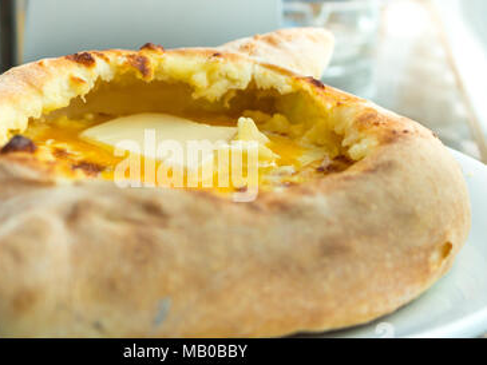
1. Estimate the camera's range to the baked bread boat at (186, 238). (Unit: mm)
Somewhere near 336 millimetres.
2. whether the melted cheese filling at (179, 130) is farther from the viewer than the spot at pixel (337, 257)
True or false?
True
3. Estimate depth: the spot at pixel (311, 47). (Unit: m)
Roughly 0.518 metres.
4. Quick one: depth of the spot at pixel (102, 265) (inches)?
About 13.0 inches.
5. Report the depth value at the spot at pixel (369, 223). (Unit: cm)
35.8 centimetres or so.
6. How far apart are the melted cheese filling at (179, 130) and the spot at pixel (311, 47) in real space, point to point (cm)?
Around 10.4 centimetres, point to point.
